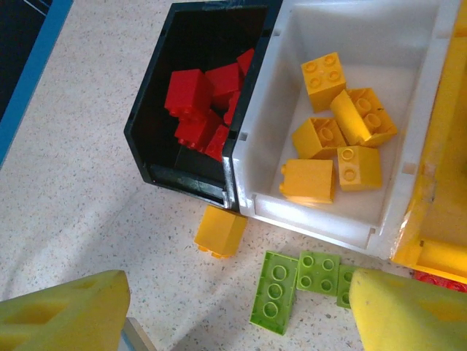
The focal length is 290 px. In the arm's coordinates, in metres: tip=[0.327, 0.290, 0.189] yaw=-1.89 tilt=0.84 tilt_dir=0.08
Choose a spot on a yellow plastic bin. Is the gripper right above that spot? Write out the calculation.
Yellow plastic bin: at (438, 146)
Where the gripper would land: (314, 272)
Gap right in the image ≈ 0.085 m
Gap up in the image ≈ 0.070 m
Image right, in the arm's axes = (cos(yaw), sin(yaw)) = (cos(-1.89), sin(-1.89)) = (-0.314, -0.949)
Image up, in the arm's axes = (-sin(yaw), cos(yaw)) = (0.949, -0.314)
Move = gap right · image right + gap up · image up = 0.085 · (-0.314, -0.949) + 0.070 · (0.949, -0.314) = (0.040, -0.103) m
Target = tip + move = (0.327, 0.290) + (0.040, -0.103) = (0.367, 0.187) m
Length of the move = √(0.040² + (-0.103)²) = 0.110 m
Lined up (within 0.02 m)? 0.110 ≥ 0.02, so no
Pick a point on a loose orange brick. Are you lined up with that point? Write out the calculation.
Loose orange brick: at (220, 232)
Where the gripper would land: (314, 272)
Gap right in the image ≈ -0.078 m
Gap up in the image ≈ 0.035 m
Image right, in the arm's axes = (cos(yaw), sin(yaw)) = (cos(-1.89), sin(-1.89)) = (-0.314, -0.949)
Image up, in the arm's axes = (-sin(yaw), cos(yaw)) = (0.949, -0.314)
Move = gap right · image right + gap up · image up = -0.078 · (-0.314, -0.949) + 0.035 · (0.949, -0.314) = (0.058, 0.063) m
Target = tip + move = (0.327, 0.290) + (0.058, 0.063) = (0.385, 0.353) m
Length of the move = √(0.058² + 0.063²) = 0.086 m
Lined up (within 0.02 m)? 0.086 ≥ 0.02, so no
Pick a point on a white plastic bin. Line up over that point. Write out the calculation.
White plastic bin: at (306, 213)
Where the gripper would land: (314, 272)
Gap right in the image ≈ 0.001 m
Gap up in the image ≈ 0.044 m
Image right, in the arm's axes = (cos(yaw), sin(yaw)) = (cos(-1.89), sin(-1.89)) = (-0.314, -0.949)
Image up, in the arm's axes = (-sin(yaw), cos(yaw)) = (0.949, -0.314)
Move = gap right · image right + gap up · image up = 0.001 · (-0.314, -0.949) + 0.044 · (0.949, -0.314) = (0.041, -0.015) m
Target = tip + move = (0.327, 0.290) + (0.041, -0.015) = (0.368, 0.275) m
Length of the move = √(0.041² + (-0.015)²) = 0.044 m
Lined up before moving (within 0.02 m)? 0.044 ≥ 0.02, so no
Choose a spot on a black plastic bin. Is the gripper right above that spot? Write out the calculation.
Black plastic bin: at (147, 131)
Where the gripper would land: (314, 272)
Gap right in the image ≈ -0.144 m
Gap up in the image ≈ 0.133 m
Image right, in the arm's axes = (cos(yaw), sin(yaw)) = (cos(-1.89), sin(-1.89)) = (-0.314, -0.949)
Image up, in the arm's axes = (-sin(yaw), cos(yaw)) = (0.949, -0.314)
Move = gap right · image right + gap up · image up = -0.144 · (-0.314, -0.949) + 0.133 · (0.949, -0.314) = (0.171, 0.095) m
Target = tip + move = (0.327, 0.290) + (0.171, 0.095) = (0.498, 0.385) m
Length of the move = √(0.171² + 0.095²) = 0.196 m
Lined up (within 0.02 m)? 0.196 ≥ 0.02, so no
